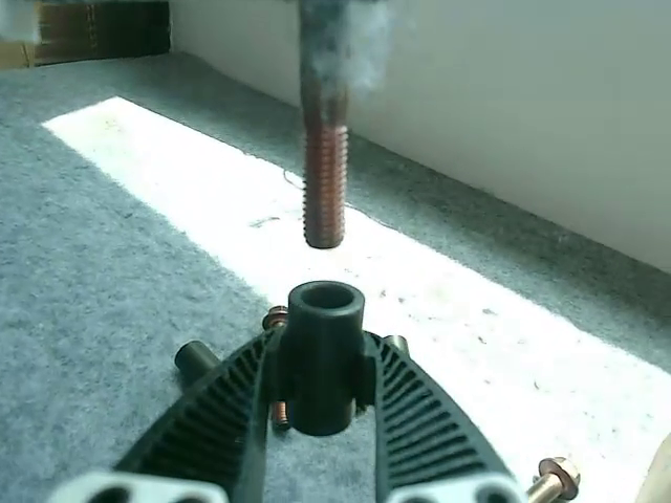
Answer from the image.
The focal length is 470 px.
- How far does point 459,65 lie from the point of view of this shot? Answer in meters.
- Somewhere near 0.459 m.
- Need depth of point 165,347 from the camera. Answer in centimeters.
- Somewhere near 26.5 cm.
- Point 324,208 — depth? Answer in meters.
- Close to 0.104 m.
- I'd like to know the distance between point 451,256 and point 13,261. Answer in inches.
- Roughly 12.2 in in a straight line.
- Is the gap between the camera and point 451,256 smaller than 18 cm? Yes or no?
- no
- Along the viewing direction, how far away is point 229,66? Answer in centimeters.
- Roughly 65.7 cm.
